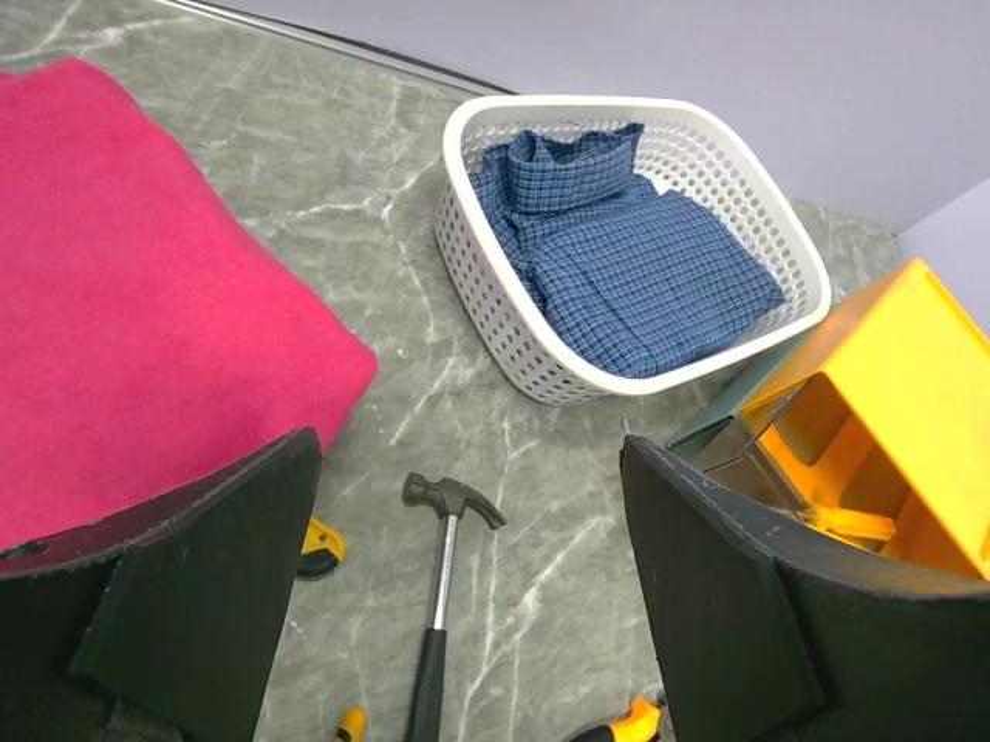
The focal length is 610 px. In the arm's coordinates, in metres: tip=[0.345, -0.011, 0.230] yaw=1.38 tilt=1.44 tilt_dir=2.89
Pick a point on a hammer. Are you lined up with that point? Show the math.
Hammer: at (444, 495)
Spot straight below the gripper: (301, 596)
Gap right in the picture: about 0.071 m
Gap up in the picture: about 0.064 m
Picture right, in the arm's axes = (cos(yaw), sin(yaw)) = (cos(1.38), sin(1.38)) = (0.190, 0.982)
Picture up, in the arm's axes = (-sin(yaw), cos(yaw)) = (-0.982, 0.190)
Move = gap right * picture right + gap up * picture up = 0.071 * (0.190, 0.982) + 0.064 * (-0.982, 0.190) = (-0.049, 0.082) m
Target = tip + move = (0.345, -0.011) + (-0.049, 0.082) = (0.296, 0.071) m
Length of the move = sqrt((-0.049)^2 + 0.082^2) = 0.096 m
Lined up (within 0.02 m)? 0.096 >= 0.02, so no
